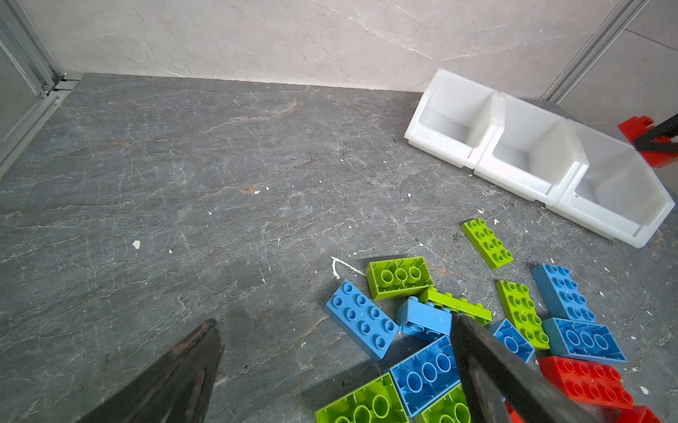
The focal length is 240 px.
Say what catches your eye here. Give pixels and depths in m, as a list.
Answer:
- blue brick (362, 318): 0.216 m

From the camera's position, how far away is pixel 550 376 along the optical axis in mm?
231

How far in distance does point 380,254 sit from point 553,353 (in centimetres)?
19.8

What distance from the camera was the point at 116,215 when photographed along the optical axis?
0.256 meters

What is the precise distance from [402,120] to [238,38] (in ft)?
1.125

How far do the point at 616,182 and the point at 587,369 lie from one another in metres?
0.350

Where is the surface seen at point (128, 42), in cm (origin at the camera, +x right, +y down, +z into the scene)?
(-36.3, -25.3, 40.6)

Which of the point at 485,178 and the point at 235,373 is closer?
the point at 235,373

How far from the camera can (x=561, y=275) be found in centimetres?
29.2

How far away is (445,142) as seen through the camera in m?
0.380

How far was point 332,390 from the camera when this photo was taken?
7.76 inches

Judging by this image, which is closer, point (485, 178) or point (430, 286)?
point (430, 286)

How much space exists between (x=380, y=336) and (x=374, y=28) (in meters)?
0.521

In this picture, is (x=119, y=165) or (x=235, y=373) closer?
(x=235, y=373)

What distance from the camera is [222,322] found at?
8.40 inches

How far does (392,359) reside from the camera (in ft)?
0.718

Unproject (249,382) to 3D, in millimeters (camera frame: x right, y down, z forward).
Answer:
(-72, 138, 191)

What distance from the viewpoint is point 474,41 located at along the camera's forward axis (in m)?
0.555
